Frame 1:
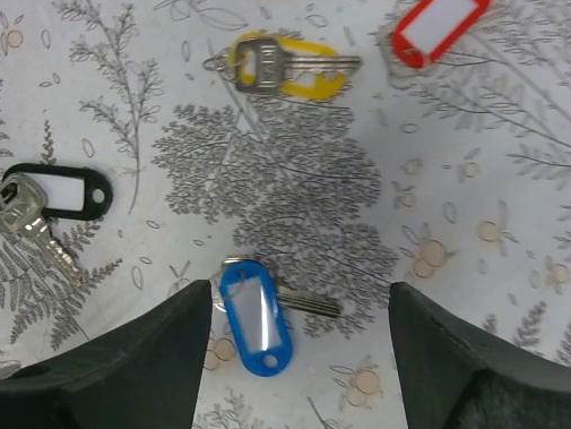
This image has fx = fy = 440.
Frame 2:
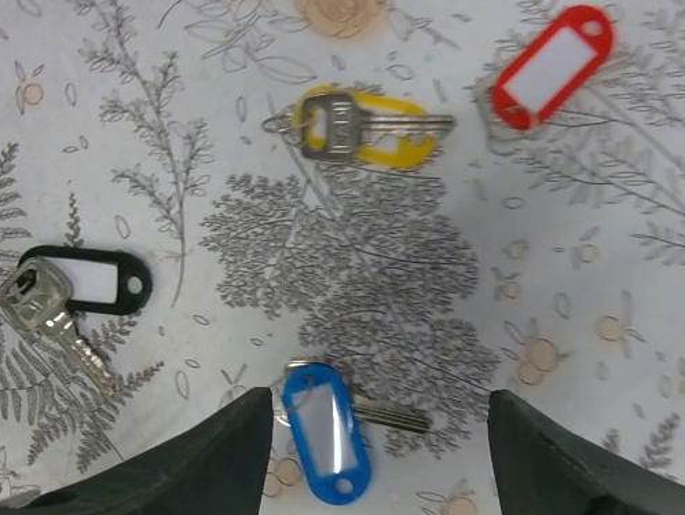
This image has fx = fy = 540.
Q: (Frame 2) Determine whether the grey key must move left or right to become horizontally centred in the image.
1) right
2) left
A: 1)
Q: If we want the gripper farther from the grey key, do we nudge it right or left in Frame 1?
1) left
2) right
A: 2)
